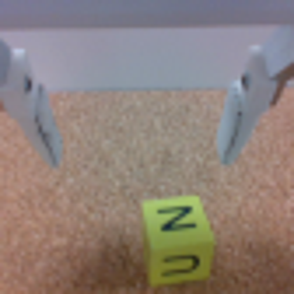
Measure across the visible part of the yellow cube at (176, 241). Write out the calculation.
True span ≈ 3.4 cm
Edge pixels: (145, 241), (211, 241)
Apparent span = 211 − 145 = 66 px
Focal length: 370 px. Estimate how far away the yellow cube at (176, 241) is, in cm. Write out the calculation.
Depth = focal length × true span ÷ apparent span = 370 × 3.4 ÷ 66 = 19.1 cm
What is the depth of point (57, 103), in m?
0.357
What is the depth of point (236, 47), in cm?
37.5
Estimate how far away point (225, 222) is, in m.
0.245
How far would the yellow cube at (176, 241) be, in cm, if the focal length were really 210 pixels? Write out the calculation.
Depth = focal length × true span ÷ apparent span = 210 × 3.4 ÷ 66 = 10.8 cm
